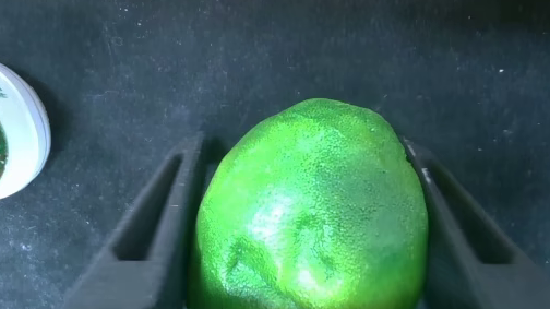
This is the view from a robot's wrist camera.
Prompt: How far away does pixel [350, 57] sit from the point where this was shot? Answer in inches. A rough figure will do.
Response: roughly 5 in

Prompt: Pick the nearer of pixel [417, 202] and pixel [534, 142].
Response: pixel [417, 202]

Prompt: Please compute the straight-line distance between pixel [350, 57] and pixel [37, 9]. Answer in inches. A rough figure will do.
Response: roughly 4 in

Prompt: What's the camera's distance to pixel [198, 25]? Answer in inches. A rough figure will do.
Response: roughly 5 in

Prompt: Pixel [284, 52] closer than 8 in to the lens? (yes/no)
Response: yes

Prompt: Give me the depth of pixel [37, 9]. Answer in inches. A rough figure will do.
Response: roughly 5 in

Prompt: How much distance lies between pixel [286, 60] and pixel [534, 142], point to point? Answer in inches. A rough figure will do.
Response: roughly 3 in

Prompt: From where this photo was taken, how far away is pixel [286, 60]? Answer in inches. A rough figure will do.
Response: roughly 5 in

